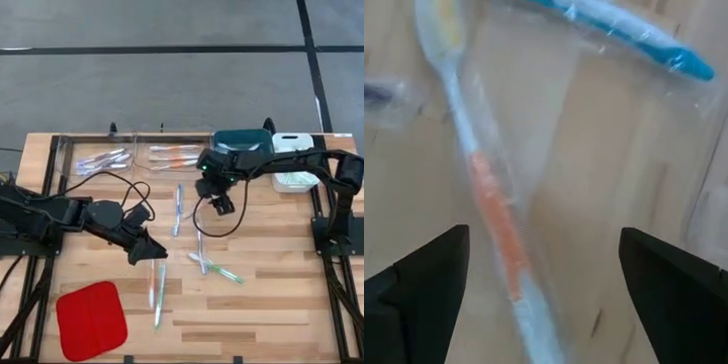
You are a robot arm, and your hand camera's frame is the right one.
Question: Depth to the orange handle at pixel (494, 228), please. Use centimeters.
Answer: Approx. 12 centimeters.

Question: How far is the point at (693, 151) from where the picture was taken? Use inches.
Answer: Approx. 6 inches.

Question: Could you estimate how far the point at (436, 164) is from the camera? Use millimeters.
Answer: Approx. 121 millimeters.

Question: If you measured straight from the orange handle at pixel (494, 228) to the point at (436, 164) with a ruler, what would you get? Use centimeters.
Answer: Approx. 3 centimeters.

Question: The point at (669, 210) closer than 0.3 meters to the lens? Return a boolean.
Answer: True

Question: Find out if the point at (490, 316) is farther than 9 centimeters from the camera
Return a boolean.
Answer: True

